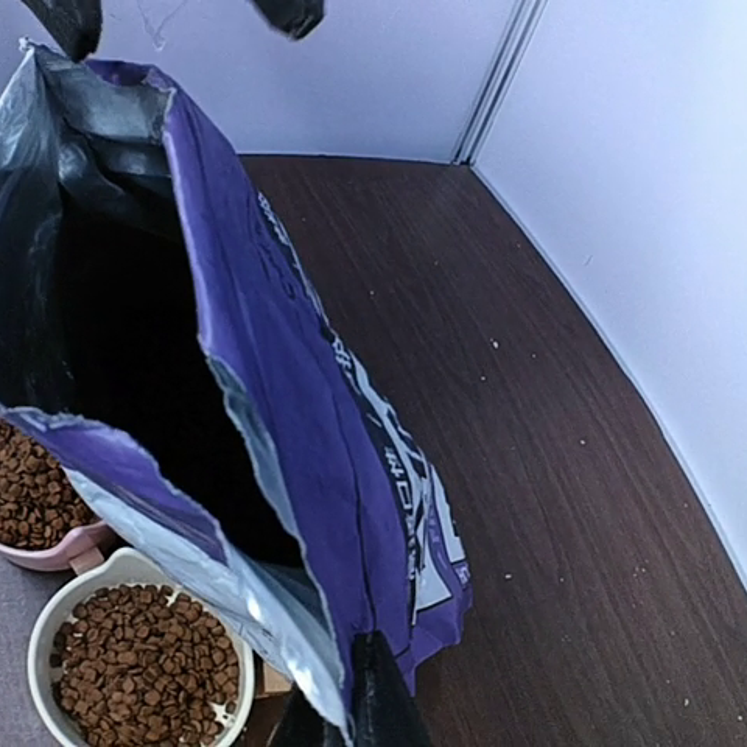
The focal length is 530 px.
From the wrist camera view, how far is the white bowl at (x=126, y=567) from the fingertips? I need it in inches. 8.9 in
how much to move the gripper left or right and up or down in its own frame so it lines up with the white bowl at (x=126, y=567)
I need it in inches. 4.9 in to the left, 5.0 in down
